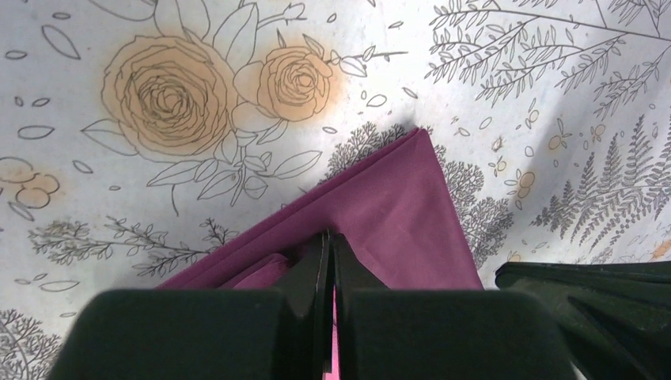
- closer to camera (the spot at pixel (314, 236) vs the spot at pixel (78, 36)): The spot at pixel (78, 36).
- 3D dist the spot at pixel (78, 36) to the spot at pixel (203, 88): 0.03m.
- the spot at pixel (300, 41) z distance from camera: 0.12m.
- nearer item, the spot at pixel (282, 66) vs the spot at pixel (570, 97): The spot at pixel (282, 66).
- distant one of the spot at pixel (574, 118), the spot at pixel (203, 88): The spot at pixel (574, 118).
